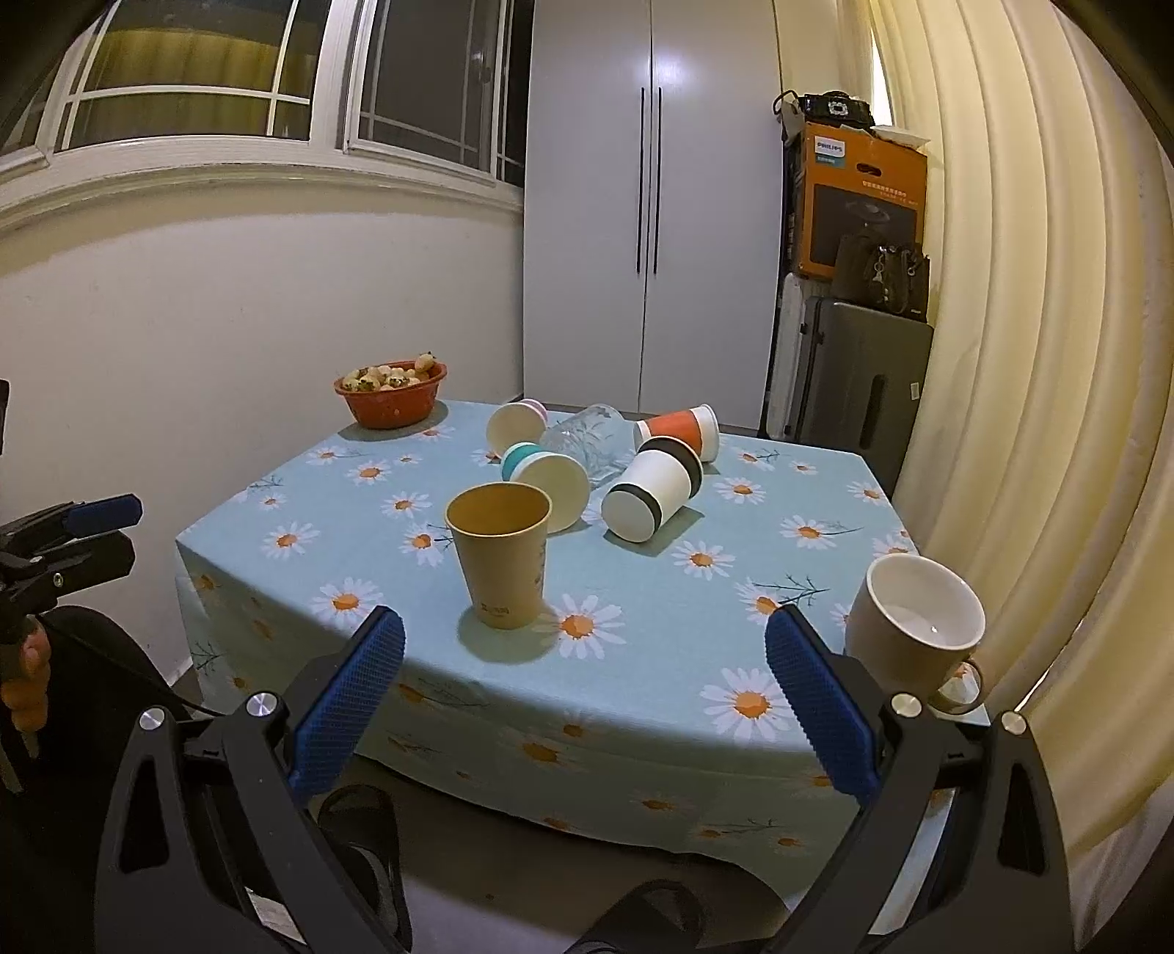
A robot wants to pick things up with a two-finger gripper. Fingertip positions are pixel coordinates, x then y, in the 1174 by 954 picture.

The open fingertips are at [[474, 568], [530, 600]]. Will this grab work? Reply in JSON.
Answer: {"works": false, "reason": "finger_hits_object"}

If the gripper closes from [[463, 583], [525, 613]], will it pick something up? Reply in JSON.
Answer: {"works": false, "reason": "finger_hits_object"}

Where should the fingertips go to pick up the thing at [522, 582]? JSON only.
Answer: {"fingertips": [[441, 580], [563, 549]]}

